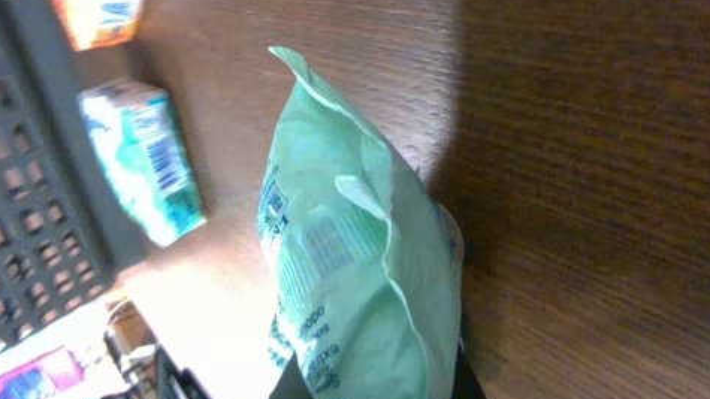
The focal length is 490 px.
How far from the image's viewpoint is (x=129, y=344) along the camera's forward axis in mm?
2281

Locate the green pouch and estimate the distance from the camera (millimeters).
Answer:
(346, 280), 76 millimeters

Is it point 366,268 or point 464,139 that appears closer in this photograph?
point 366,268

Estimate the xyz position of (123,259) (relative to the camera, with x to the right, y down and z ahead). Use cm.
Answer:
(-24.0, 6.1, 51.4)

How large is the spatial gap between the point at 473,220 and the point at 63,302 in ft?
1.64

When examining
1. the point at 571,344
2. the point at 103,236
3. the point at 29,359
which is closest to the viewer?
the point at 571,344

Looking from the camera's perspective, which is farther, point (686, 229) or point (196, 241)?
point (196, 241)

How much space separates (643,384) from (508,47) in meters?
0.06

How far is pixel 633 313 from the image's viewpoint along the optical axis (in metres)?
0.08

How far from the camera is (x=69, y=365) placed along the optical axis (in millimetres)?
2378

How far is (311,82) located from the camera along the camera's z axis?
91 millimetres

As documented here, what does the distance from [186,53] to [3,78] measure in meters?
0.29

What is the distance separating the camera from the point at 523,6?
0.244 ft

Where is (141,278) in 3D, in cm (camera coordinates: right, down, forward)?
(-27.3, 10.1, 63.5)

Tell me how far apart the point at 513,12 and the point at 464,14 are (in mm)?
10

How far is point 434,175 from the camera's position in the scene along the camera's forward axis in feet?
0.35

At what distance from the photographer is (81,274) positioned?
0.49 meters

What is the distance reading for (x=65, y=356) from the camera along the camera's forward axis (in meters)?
2.37
